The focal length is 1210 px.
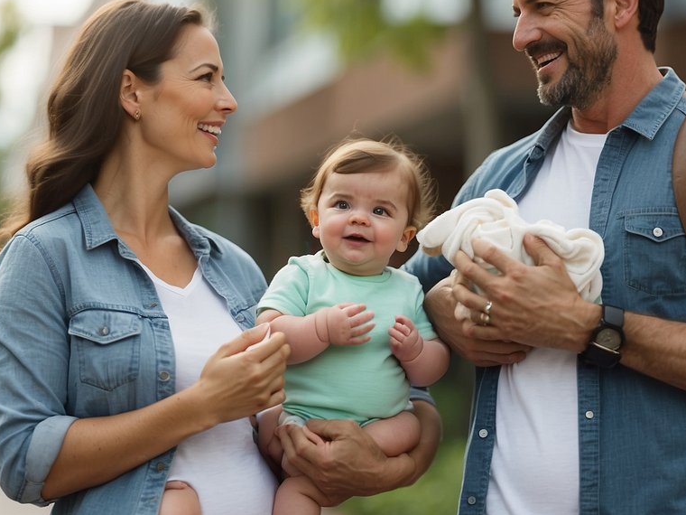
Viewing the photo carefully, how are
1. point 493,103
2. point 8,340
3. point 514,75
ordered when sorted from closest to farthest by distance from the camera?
point 8,340 → point 493,103 → point 514,75

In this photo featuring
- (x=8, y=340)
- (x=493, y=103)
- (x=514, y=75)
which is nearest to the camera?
(x=8, y=340)

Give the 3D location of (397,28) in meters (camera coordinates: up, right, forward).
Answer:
(2.27, 0.54, 11.92)

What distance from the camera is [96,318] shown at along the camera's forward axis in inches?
114

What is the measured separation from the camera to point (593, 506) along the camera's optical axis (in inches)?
115

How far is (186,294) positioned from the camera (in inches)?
124

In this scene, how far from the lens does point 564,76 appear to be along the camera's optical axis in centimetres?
313

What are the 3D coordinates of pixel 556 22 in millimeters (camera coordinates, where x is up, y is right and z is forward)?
(609, 553, 3109)

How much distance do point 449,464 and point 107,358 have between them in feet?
28.3

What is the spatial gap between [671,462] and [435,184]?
1260 mm

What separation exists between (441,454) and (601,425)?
9.12 metres

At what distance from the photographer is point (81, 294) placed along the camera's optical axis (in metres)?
2.91

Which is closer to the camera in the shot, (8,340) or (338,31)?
(8,340)

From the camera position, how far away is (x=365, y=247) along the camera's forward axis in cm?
319

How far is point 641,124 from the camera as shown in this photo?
308 cm

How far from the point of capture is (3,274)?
113 inches

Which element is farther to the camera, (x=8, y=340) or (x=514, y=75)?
(x=514, y=75)

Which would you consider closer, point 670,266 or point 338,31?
point 670,266

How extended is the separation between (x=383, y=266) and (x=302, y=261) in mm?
219

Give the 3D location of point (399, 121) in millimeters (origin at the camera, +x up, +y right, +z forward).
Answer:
(2006, 833, 17791)

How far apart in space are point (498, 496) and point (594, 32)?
1.22 metres

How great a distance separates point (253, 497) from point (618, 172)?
48.7 inches

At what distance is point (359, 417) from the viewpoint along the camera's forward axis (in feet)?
10.3
